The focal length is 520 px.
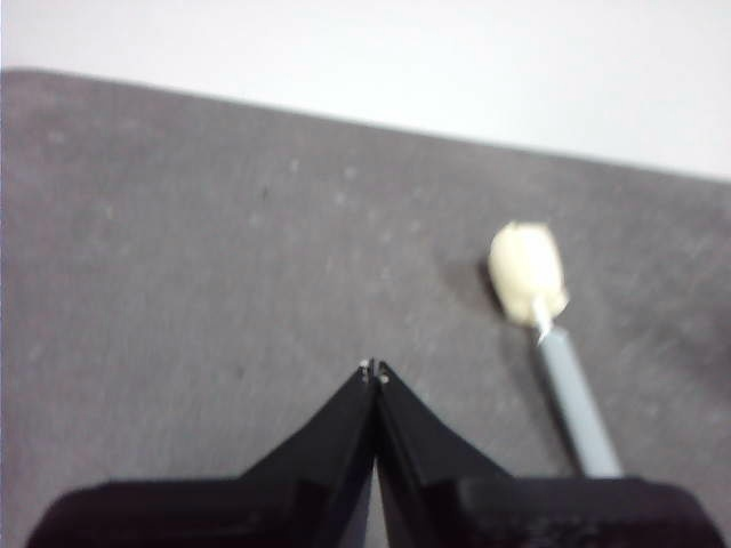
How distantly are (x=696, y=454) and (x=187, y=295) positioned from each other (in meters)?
0.356

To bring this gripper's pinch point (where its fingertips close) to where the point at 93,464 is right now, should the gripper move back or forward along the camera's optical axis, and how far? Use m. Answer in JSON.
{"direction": "forward", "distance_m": 0.126}

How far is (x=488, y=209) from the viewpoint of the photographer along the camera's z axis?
60.6 cm

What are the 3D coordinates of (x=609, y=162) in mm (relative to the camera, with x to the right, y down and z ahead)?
(383, -183, 849)

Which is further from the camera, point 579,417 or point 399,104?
point 399,104

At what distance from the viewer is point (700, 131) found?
2.707ft

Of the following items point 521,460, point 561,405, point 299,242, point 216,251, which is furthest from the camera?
point 299,242

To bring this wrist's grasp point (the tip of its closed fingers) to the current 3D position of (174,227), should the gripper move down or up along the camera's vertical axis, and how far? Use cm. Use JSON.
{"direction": "up", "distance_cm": 6.9}

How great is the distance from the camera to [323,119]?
75.3 cm

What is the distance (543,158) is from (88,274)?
668mm

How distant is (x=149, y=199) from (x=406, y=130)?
42.2 centimetres

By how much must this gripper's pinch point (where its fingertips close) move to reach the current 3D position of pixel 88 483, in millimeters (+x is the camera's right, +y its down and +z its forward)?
(-133, 67, 118)

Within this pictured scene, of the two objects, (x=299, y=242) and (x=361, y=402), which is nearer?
(x=361, y=402)

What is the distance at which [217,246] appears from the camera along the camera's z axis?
42.6 centimetres

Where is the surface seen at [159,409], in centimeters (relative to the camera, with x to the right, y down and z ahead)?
(-11.7, 7.3, 28.3)

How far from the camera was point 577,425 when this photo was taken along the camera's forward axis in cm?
31.5

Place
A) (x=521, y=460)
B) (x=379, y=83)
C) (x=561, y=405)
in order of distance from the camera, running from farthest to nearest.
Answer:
(x=379, y=83) > (x=561, y=405) > (x=521, y=460)

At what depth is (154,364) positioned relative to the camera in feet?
1.009

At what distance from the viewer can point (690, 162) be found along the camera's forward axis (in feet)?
2.810

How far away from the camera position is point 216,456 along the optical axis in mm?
265

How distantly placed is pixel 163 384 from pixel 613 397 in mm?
298

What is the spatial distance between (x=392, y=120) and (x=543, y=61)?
226 mm

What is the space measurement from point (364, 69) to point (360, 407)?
27.05 inches

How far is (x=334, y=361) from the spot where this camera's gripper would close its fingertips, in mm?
221

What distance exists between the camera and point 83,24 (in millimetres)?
651

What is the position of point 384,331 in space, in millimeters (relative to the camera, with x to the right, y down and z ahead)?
(7, 42, 377)

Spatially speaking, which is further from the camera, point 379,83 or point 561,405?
point 379,83
